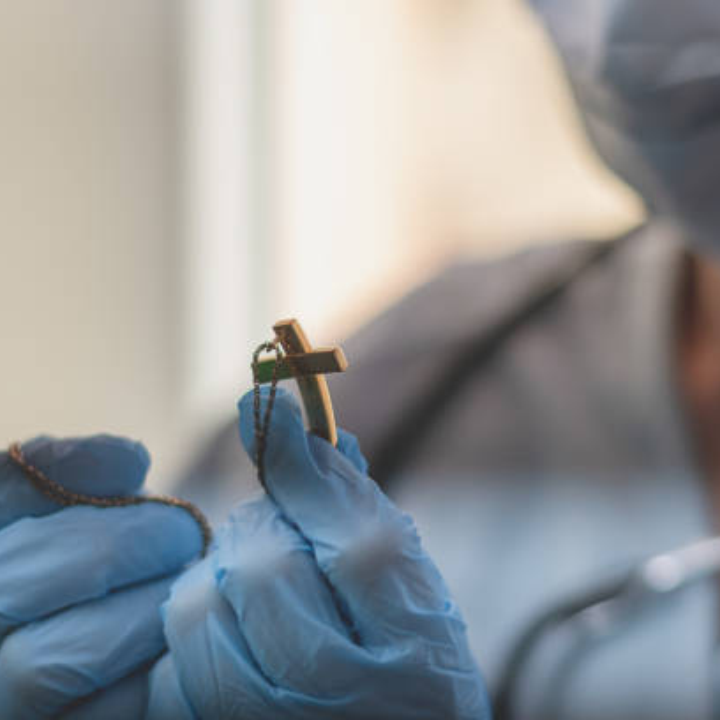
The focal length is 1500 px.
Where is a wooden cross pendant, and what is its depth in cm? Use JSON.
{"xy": [306, 375], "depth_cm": 43.5}
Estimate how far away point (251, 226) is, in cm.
65.0
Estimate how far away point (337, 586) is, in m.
0.441
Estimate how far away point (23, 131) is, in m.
0.503
